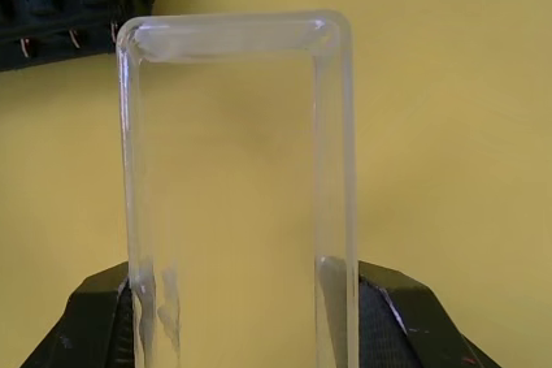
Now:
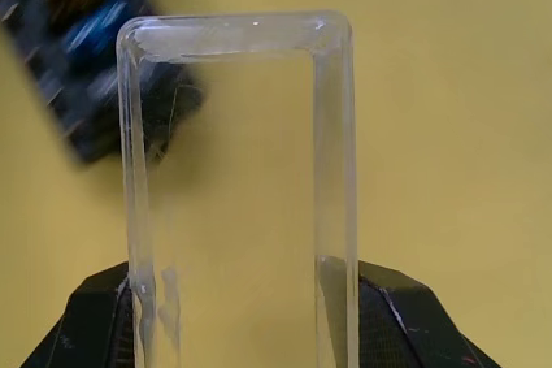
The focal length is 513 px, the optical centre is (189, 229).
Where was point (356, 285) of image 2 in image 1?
on the gripper
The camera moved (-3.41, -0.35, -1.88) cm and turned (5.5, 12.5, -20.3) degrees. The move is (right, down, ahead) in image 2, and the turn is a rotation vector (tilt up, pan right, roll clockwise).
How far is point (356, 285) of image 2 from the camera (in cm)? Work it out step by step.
Match in image 1: it moves with the camera, so can't triangulate
Depth ≈ 8.2 cm
